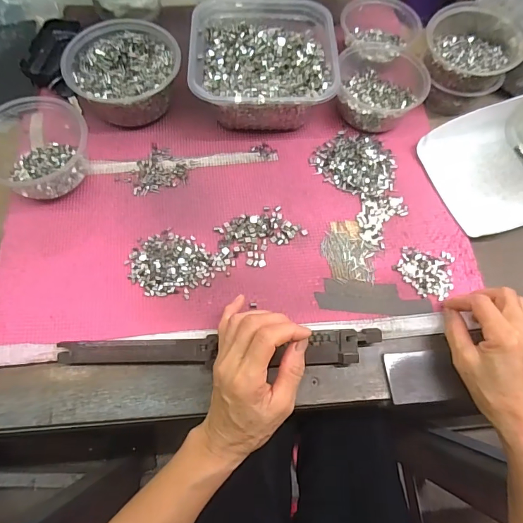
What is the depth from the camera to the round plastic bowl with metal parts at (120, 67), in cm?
50.0
